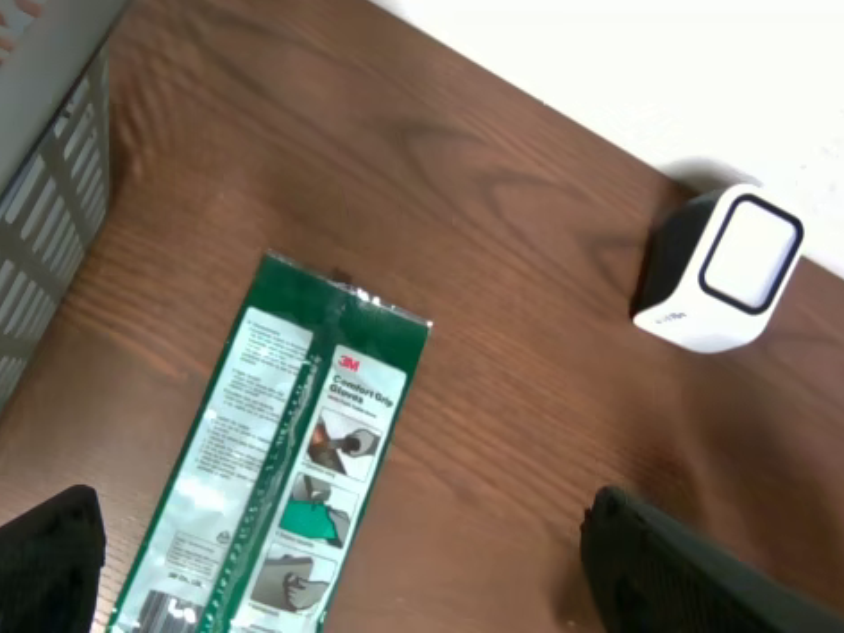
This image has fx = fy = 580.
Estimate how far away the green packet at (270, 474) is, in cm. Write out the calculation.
Actual size ≈ 13.5 cm
Endpoints: (186, 440), (363, 513)
Size in the image = √((363 − 186)² + (513 − 440)²) = 191 px
Distance = focal length × actual size / size in the image = 580 × 13.5 / 191 = 41.0 cm
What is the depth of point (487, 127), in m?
0.506
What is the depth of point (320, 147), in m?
0.464
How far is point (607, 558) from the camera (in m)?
0.088
